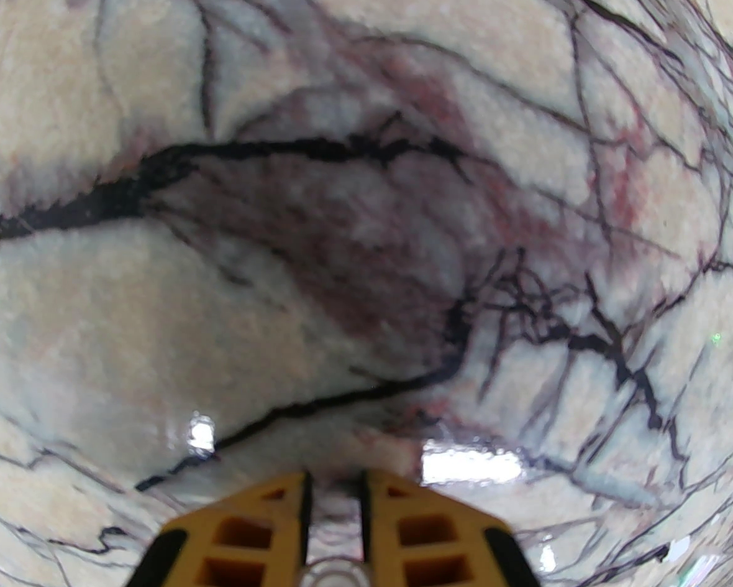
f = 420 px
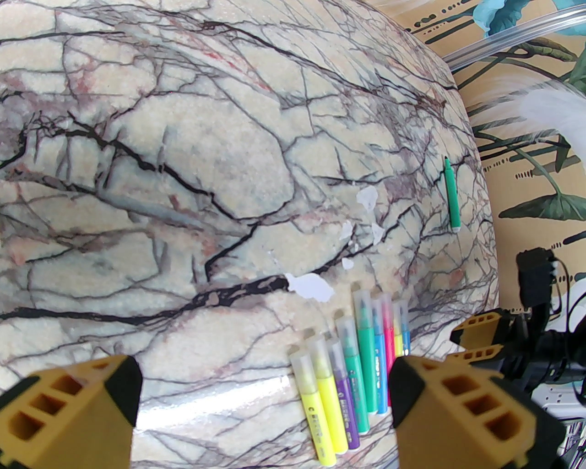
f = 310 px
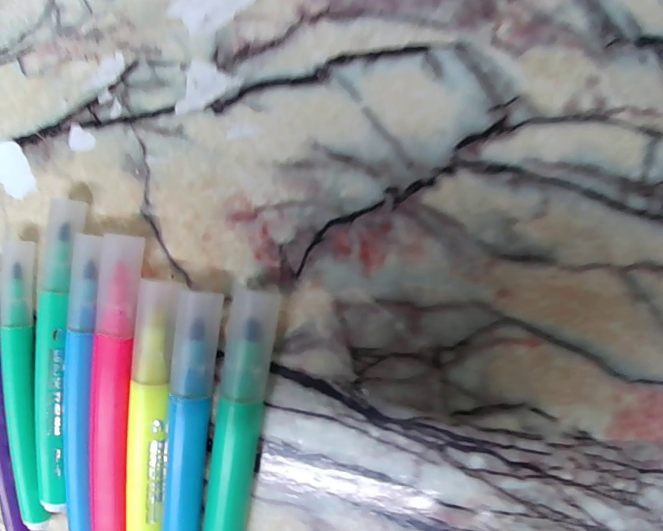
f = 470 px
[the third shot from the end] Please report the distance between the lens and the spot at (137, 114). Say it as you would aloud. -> seven centimetres
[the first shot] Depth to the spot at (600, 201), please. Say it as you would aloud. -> nine centimetres
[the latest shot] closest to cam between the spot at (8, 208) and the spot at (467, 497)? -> the spot at (467, 497)
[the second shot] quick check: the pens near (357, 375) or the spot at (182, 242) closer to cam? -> the spot at (182, 242)
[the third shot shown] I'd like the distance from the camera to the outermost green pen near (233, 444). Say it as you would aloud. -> fifteen centimetres
